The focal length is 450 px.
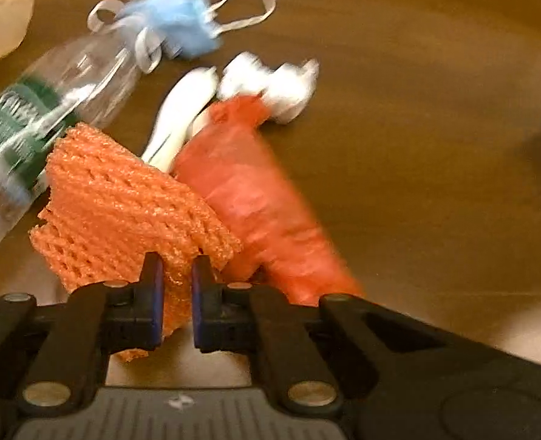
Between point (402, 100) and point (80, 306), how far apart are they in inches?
13.82

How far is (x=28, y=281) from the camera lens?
0.789ft

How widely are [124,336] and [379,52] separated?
382 mm

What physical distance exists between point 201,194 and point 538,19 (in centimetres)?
59.2

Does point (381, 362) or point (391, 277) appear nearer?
point (381, 362)

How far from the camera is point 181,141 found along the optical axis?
295 mm

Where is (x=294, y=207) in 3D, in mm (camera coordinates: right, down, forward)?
(13, -6, 236)

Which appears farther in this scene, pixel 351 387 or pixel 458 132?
pixel 458 132

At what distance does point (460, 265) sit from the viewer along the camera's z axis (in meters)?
0.32

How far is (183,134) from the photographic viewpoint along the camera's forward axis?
295 millimetres

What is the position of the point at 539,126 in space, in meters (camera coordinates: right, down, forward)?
(0.293, -0.084, 0.414)

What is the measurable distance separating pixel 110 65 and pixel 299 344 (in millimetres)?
247

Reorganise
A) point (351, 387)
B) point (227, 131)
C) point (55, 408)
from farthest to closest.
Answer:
point (227, 131)
point (351, 387)
point (55, 408)

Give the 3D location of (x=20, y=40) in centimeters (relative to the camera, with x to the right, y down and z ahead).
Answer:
(-19.5, -13.9, 29.6)

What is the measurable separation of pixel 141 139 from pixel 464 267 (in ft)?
0.83

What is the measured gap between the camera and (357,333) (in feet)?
0.28

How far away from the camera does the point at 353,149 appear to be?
1.114 feet

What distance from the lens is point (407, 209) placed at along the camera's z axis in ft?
1.07

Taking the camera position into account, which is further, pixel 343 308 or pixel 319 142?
pixel 319 142

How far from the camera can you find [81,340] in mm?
73

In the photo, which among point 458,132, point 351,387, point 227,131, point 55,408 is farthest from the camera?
point 458,132

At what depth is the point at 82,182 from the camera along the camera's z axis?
144 millimetres

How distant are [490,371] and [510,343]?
0.28 meters
